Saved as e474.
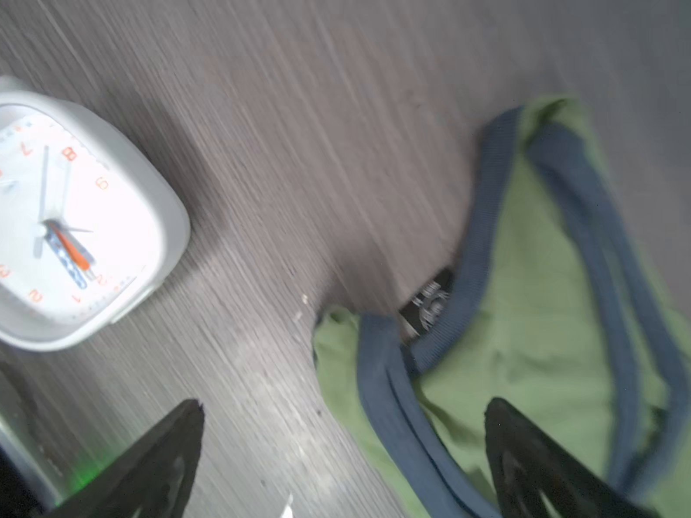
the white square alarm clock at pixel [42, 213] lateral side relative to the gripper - left
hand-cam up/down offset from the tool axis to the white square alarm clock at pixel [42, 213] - 0.044 meters up
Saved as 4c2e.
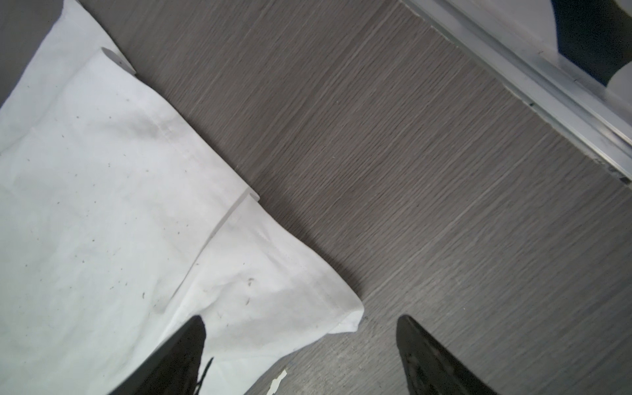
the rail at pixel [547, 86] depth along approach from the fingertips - 0.104 meters
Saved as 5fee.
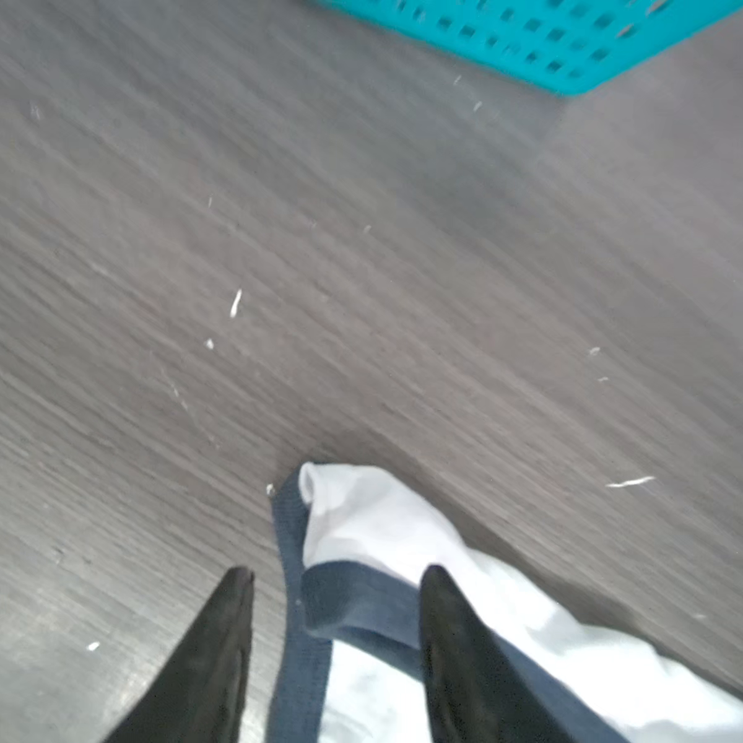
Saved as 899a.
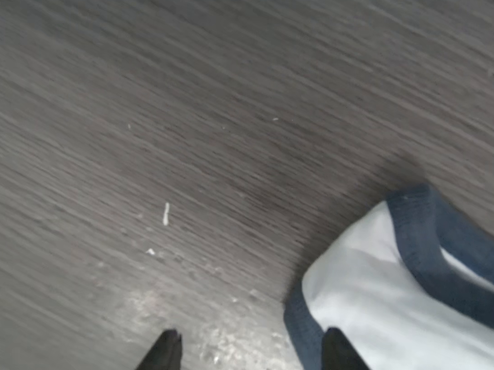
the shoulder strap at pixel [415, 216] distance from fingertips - 0.087 meters
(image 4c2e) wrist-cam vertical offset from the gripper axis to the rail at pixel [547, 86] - 0.084 meters up
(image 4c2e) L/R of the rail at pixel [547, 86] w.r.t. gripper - right
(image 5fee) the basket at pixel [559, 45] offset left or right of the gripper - 0.104 meters right
